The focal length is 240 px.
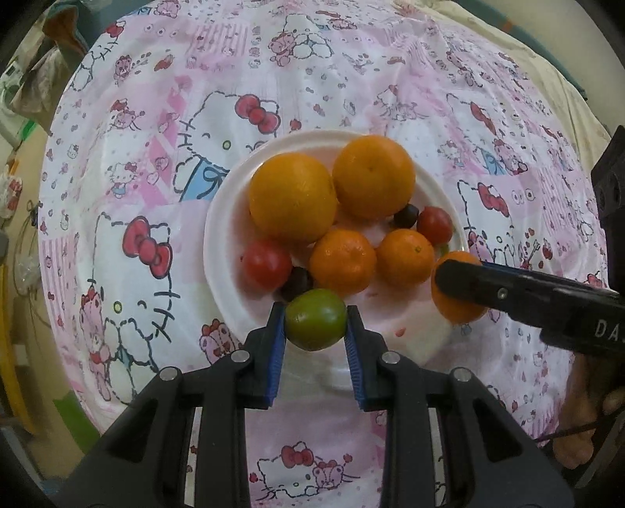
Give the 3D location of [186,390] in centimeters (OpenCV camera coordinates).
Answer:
(-4.3, 4.7, 6.2)

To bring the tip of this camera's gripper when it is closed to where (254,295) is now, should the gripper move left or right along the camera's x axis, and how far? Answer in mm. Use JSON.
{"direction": "left", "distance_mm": 38}

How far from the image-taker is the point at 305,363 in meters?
0.130

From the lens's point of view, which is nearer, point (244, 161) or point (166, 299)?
point (166, 299)

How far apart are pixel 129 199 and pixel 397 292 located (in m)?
0.216

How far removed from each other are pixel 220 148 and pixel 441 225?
0.189 m

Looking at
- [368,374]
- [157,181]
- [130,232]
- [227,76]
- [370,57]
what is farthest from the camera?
[370,57]

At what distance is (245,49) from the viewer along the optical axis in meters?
0.224

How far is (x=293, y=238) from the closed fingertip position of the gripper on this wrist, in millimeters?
46

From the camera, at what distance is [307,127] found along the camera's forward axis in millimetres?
198

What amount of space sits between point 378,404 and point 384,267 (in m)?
0.107

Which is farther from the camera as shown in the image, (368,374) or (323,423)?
(323,423)

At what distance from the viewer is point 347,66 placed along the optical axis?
0.234 meters

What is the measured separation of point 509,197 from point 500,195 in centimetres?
1.9

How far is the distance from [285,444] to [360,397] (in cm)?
10.9

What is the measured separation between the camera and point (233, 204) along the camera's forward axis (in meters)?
0.156

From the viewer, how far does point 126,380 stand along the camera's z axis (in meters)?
0.106

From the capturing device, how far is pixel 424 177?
189mm

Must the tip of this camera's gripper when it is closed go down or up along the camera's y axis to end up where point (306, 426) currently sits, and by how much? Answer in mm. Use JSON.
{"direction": "down", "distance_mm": 86}

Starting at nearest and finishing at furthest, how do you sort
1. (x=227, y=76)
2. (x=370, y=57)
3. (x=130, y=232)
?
(x=130, y=232) < (x=227, y=76) < (x=370, y=57)

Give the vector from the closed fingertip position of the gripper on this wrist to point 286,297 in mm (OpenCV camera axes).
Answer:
(-17, -5, 22)

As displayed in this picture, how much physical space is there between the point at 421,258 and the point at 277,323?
0.105 meters

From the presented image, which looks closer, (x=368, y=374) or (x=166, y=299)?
(x=368, y=374)

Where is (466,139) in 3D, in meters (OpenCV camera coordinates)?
(0.186, -0.136, 0.228)

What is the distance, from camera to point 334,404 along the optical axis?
0.467 feet

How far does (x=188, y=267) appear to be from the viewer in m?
0.146

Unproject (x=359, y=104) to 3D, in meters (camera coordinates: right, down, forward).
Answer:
(0.048, -0.153, 0.215)
